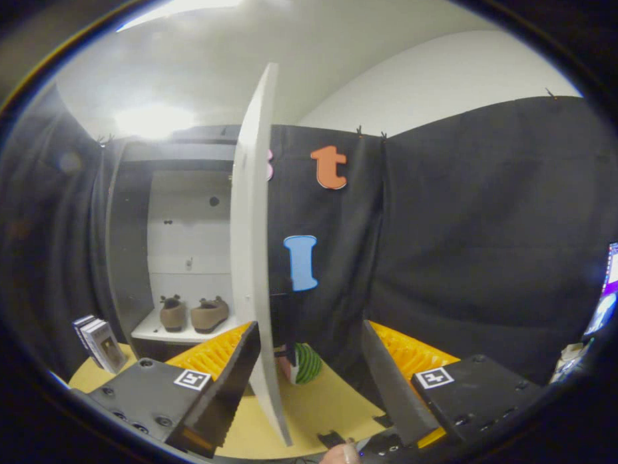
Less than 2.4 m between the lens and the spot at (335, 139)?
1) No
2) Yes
2
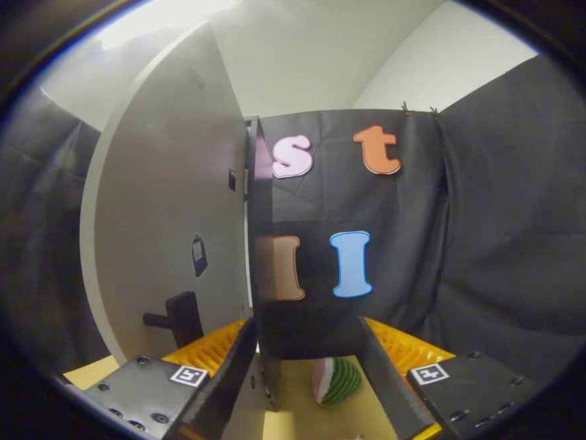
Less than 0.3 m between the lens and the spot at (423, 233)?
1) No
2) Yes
1
